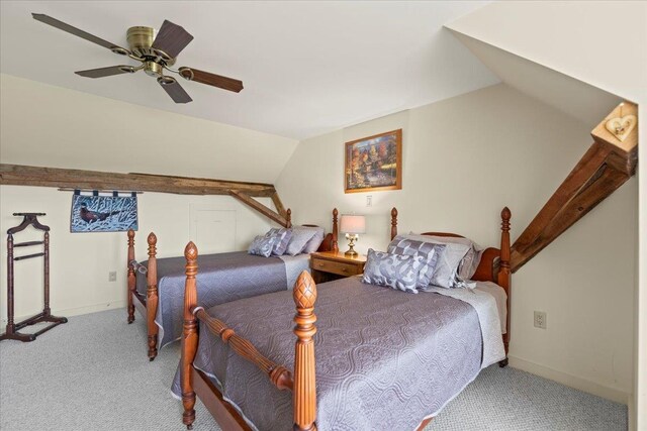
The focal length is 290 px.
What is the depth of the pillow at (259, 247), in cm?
367.0
